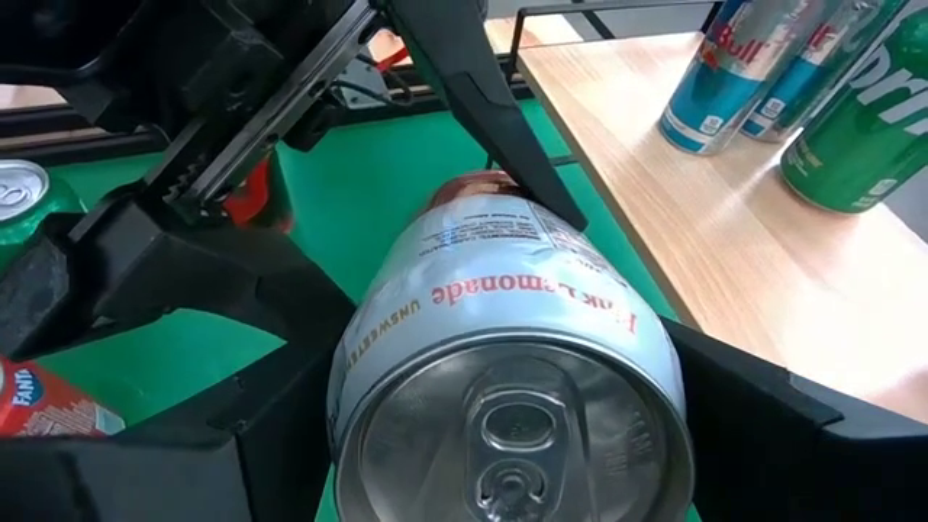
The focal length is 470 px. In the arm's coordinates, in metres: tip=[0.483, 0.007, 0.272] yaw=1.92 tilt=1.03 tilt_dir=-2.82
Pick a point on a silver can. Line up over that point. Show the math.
Silver can: at (508, 384)
Spot straight below the gripper: (506, 335)
Gap right in the picture: about -0.005 m
Gap up in the picture: about -0.026 m
Picture right, in the arm's axes = (cos(yaw), sin(yaw)) = (cos(1.92), sin(1.92)) = (-0.342, 0.940)
Picture up, in the arm's axes = (-sin(yaw), cos(yaw)) = (-0.940, -0.342)
Move = gap right * picture right + gap up * picture up = -0.005 * (-0.342, 0.940) + (-0.026) * (-0.940, -0.342) = (0.026, 0.004) m
Target = tip + move = (0.483, 0.007) + (0.026, 0.004) = (0.509, 0.011) m
Length of the move = sqrt(0.026^2 + 0.004^2) = 0.026 m
Lined up before the move (within 0.02 m)? 0.026 >= 0.02, so no
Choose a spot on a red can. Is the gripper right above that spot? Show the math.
Red can: at (47, 408)
Spot straight below the gripper: (506, 335)
Gap right in the picture: about -0.221 m
Gap up in the picture: about 0.037 m, ignoring height (the point only appears below the landing spot because of the viewpoint)
Picture right, in the arm's axes = (cos(yaw), sin(yaw)) = (cos(1.92), sin(1.92)) = (-0.342, 0.940)
Picture up, in the arm's axes = (-sin(yaw), cos(yaw)) = (-0.940, -0.342)
Move = gap right * picture right + gap up * picture up = -0.221 * (-0.342, 0.940) + 0.037 * (-0.940, -0.342) = (0.041, -0.220) m
Target = tip + move = (0.483, 0.007) + (0.041, -0.220) = (0.524, -0.213) m
Length of the move = sqrt(0.041^2 + (-0.220)^2) = 0.224 m
Lined up (within 0.02 m)? 0.224 >= 0.02, so no
